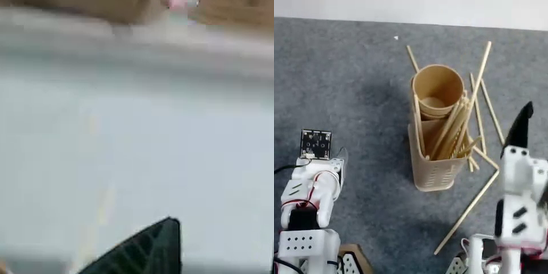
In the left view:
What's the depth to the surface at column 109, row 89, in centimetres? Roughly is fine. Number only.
50
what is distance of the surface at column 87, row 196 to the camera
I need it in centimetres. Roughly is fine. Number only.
54
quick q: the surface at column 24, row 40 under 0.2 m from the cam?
no
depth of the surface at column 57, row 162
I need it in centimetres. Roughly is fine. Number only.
53
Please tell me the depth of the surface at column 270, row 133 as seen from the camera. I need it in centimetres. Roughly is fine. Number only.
51
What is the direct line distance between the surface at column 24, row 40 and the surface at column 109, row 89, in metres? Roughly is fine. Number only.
0.09
